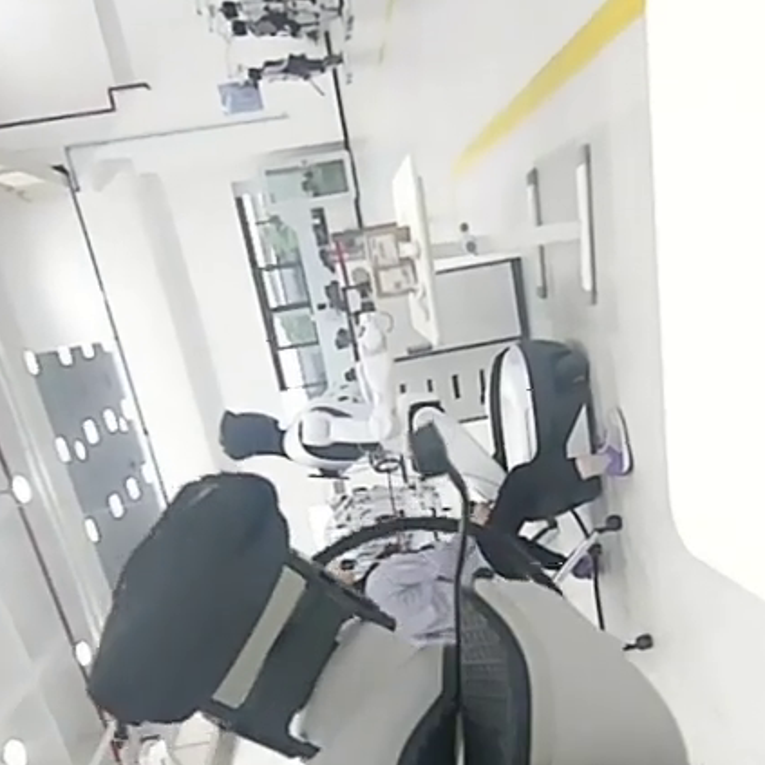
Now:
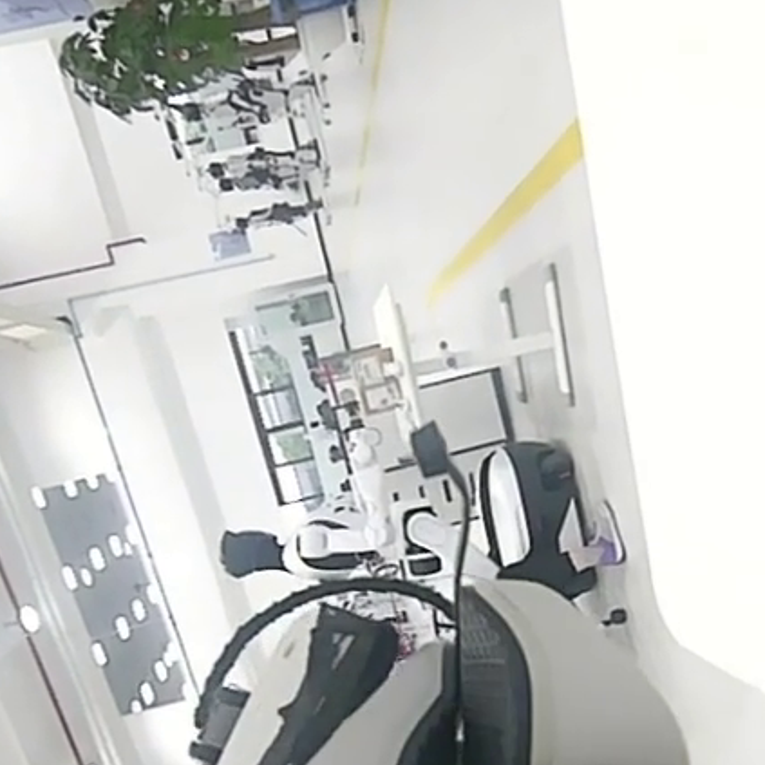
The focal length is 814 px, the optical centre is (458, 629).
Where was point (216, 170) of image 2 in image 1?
[229, 10]
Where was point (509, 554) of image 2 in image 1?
[515, 455]
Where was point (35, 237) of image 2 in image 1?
[30, 73]
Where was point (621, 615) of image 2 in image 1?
[618, 522]
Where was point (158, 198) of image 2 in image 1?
[165, 37]
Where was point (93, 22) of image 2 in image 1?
out of view
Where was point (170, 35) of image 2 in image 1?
out of view
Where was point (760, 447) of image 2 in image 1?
out of view
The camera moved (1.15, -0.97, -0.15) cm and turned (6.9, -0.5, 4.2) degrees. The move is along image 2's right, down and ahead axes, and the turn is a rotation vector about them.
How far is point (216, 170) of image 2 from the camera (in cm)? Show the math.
Match in image 1: (229, 10)
Lens distortion: small
With the camera's turn undone = (229, 10) rotated by (-6.9, 0.5, -4.2) degrees = (216, 170)
Disparity in x = 216 − 216 = 0 px, too small to triangulate
Depth ≈ 626.6 cm
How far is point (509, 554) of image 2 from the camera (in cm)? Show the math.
Match in image 1: (515, 455)
Lens distortion: small
With the camera's turn undone = (515, 455) rotated by (-6.9, 0.5, -4.2) degrees = (512, 551)
Disparity in x = 512 − 509 = 3 px, too small to triangulate
Depth ≈ 300.8 cm
